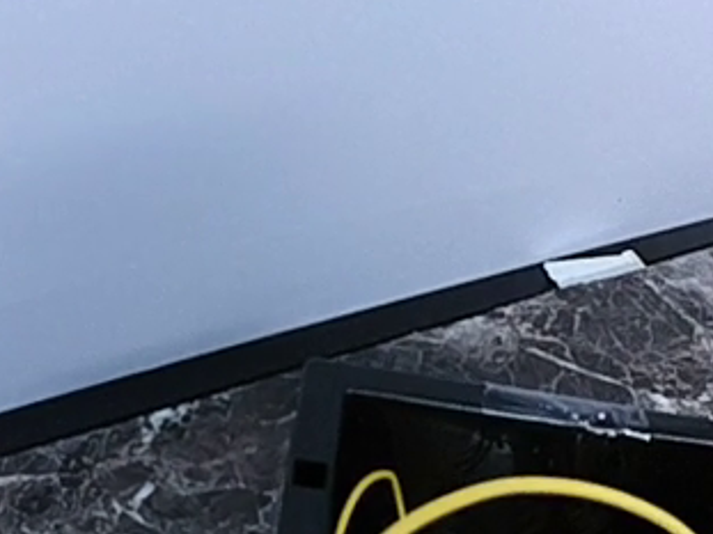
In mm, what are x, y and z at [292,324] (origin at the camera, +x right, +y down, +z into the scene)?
(-27, 24, 332)

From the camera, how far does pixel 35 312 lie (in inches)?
10.20

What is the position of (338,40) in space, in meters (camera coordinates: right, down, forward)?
(-0.005, -0.077, 0.262)

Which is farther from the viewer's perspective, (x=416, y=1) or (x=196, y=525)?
(x=416, y=1)

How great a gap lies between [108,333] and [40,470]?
0.06 metres

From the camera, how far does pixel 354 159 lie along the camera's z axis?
0.975ft

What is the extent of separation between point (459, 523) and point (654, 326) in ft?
0.60

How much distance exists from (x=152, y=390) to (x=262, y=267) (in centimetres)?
6.4

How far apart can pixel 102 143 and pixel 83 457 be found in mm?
102

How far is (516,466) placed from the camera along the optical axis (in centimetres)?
19.0

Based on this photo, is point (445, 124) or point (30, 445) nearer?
point (30, 445)

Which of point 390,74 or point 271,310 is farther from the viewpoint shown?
point 271,310

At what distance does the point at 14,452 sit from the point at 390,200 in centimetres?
17.6

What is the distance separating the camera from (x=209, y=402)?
27.0 centimetres

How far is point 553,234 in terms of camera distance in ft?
1.29

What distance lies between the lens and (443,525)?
20.4 cm

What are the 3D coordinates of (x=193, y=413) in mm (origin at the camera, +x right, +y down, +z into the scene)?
(-56, 50, 265)

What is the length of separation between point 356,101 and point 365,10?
36mm

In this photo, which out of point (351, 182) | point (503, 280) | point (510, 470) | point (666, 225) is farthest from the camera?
point (666, 225)

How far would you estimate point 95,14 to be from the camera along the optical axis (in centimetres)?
21.1

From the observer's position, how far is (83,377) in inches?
11.34

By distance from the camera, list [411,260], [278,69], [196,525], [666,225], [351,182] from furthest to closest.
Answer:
[666,225] → [411,260] → [351,182] → [278,69] → [196,525]

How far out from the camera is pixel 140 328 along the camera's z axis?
291 millimetres
